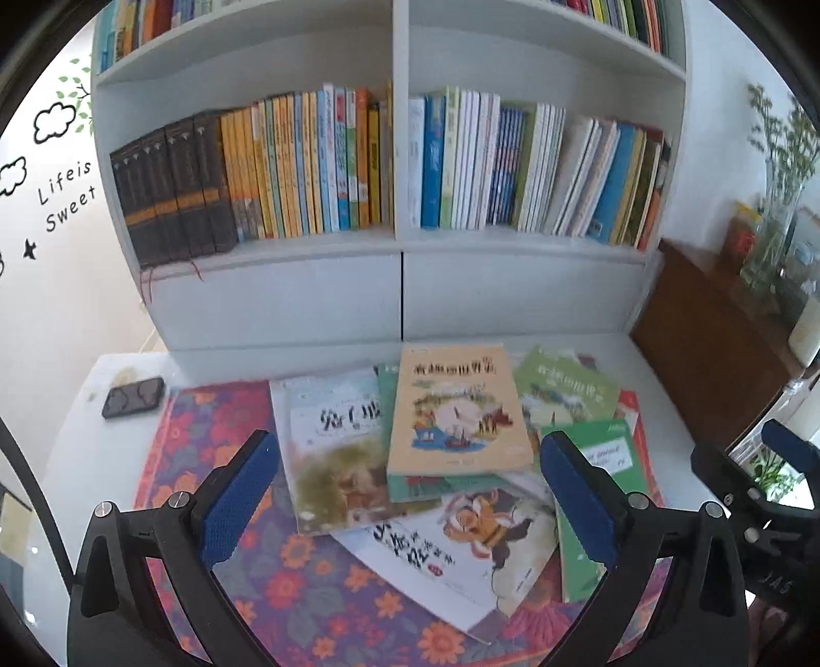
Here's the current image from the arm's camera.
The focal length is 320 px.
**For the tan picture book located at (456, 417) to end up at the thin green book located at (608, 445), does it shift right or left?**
right

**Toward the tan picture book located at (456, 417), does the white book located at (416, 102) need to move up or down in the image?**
down

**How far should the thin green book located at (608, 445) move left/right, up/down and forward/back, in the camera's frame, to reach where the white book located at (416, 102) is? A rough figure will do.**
left by 26 cm, up by 43 cm and back by 4 cm

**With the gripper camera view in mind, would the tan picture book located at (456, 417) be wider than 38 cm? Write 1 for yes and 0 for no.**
0

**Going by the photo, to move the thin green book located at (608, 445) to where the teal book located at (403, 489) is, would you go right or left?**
left

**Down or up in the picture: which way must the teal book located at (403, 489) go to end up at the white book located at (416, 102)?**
up

